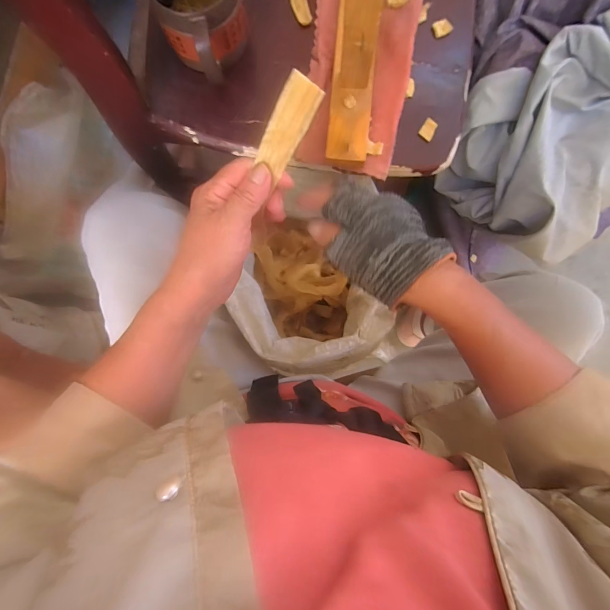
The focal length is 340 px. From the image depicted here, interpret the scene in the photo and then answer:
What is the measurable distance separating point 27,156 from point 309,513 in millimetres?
756

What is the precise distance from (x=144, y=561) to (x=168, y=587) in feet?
0.05

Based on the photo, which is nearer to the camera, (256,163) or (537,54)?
(256,163)

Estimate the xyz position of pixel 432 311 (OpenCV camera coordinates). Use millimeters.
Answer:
(94, 5, 250)

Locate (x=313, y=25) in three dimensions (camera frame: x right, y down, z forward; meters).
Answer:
(0.011, -0.341, 0.409)

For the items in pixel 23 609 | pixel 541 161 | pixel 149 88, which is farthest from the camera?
pixel 541 161

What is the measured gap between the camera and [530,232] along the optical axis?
0.55m

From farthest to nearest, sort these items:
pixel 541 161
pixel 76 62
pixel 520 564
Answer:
1. pixel 541 161
2. pixel 76 62
3. pixel 520 564

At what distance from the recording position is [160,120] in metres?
0.41

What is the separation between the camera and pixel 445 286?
0.799ft

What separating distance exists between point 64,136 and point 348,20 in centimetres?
57.0

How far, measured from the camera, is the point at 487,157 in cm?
52.9

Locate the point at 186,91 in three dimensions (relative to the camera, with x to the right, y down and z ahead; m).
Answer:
(-0.142, -0.255, 0.400)

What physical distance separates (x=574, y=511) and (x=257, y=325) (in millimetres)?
335

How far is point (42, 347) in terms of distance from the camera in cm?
58.3

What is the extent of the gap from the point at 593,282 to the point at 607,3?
918 millimetres

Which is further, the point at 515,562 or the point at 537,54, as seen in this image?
the point at 537,54

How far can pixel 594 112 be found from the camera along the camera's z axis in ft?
1.62

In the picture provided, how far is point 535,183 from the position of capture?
49.4 centimetres

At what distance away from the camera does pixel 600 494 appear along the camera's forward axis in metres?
0.21

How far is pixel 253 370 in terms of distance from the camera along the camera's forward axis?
0.46m

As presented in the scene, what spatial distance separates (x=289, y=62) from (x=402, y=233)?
1.020 ft

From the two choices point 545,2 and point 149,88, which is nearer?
point 149,88
